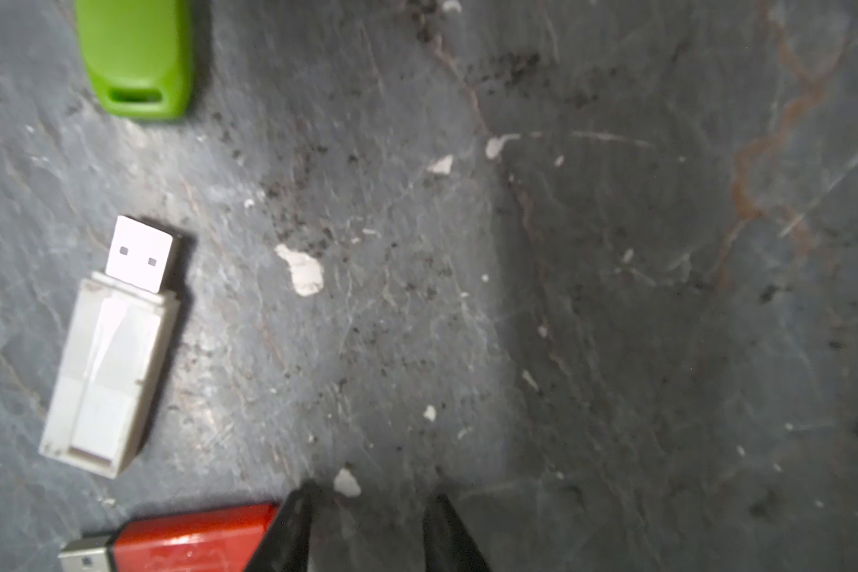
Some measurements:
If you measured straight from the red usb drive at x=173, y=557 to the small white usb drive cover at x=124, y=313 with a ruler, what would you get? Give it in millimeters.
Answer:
57 mm
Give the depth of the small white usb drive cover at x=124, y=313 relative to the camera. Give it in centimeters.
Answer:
8.2 cm
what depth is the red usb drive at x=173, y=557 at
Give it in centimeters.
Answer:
9.2 cm
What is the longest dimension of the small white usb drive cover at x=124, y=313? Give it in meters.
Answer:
0.054 m
